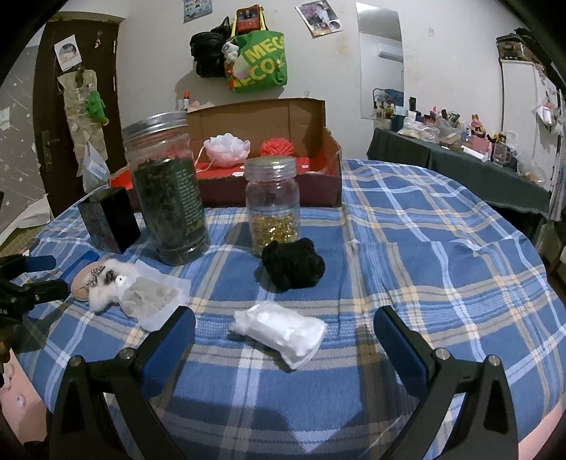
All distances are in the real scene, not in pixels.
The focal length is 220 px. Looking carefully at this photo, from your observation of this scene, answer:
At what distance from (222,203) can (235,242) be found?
0.088 meters

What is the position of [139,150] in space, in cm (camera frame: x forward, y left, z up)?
(12.0, 10.4, 6.8)

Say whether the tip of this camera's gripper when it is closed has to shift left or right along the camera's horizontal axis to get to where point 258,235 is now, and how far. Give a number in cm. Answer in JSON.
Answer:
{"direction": "left", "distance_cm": 2.1}

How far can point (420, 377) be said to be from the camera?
0.055 metres

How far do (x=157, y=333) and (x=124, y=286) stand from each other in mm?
89

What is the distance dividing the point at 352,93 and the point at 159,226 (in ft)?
4.430

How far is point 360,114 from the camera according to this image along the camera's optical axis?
1096 millimetres

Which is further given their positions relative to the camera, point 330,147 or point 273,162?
point 330,147

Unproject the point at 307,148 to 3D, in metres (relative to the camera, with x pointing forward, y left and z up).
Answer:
(0.449, -0.053, 0.218)

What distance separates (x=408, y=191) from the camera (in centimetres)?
29.2

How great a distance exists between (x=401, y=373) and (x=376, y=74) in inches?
58.28

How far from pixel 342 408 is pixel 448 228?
243mm

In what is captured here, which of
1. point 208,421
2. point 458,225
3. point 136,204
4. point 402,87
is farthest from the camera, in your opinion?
point 402,87

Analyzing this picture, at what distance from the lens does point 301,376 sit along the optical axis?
3.88 inches

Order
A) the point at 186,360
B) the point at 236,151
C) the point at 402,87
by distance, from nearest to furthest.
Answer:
the point at 186,360 < the point at 236,151 < the point at 402,87

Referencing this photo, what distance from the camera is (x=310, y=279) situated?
0.484ft

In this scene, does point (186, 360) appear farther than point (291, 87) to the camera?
No

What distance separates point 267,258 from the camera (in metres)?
0.147

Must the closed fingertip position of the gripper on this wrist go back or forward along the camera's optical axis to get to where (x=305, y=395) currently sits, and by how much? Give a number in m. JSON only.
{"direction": "back", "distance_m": 0.040}

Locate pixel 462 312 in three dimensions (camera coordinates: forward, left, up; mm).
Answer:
(114, -132, -49)

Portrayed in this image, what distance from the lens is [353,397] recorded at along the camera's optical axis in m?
0.085

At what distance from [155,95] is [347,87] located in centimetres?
128.4

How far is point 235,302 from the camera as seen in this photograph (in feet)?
0.473

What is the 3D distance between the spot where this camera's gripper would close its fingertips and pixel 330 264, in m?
0.058

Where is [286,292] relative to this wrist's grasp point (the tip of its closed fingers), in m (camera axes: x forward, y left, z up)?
(0.021, -0.001, 0.003)

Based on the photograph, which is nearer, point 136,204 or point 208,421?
point 208,421

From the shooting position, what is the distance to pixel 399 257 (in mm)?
162
